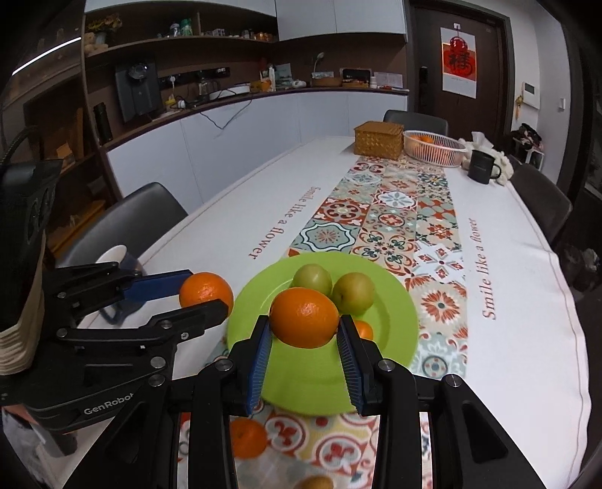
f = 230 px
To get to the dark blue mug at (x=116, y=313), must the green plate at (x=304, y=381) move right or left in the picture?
left
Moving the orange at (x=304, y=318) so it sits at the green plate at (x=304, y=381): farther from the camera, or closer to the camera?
farther
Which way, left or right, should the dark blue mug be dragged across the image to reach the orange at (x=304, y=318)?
right
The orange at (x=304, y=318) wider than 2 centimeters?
yes
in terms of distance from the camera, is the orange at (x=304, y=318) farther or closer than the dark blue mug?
closer
